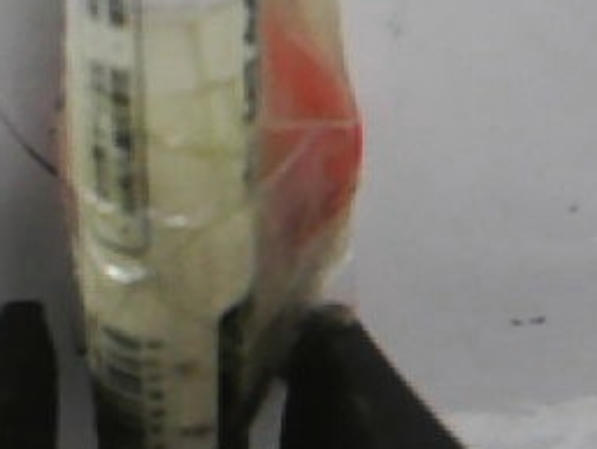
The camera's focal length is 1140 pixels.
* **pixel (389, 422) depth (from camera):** 94 mm
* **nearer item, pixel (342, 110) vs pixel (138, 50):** pixel (138, 50)
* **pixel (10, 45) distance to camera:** 109 mm
